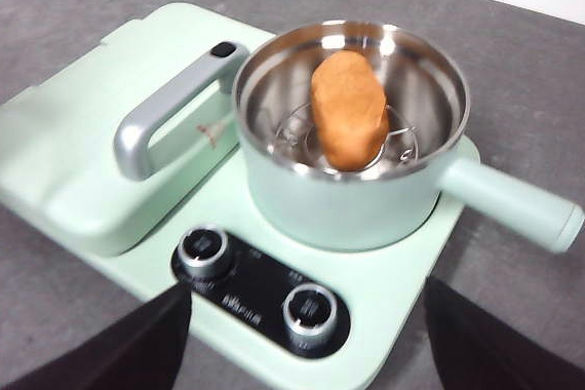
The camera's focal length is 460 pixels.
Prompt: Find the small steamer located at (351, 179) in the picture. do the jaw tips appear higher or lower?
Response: Lower.

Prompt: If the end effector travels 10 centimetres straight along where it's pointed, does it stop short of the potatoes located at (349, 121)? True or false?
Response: True.

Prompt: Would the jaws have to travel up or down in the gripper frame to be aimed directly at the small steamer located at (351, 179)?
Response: Down.

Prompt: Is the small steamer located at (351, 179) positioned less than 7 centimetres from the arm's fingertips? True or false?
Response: False.

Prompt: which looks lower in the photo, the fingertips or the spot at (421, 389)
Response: The spot at (421, 389).

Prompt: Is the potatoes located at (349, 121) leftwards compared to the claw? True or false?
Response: False.

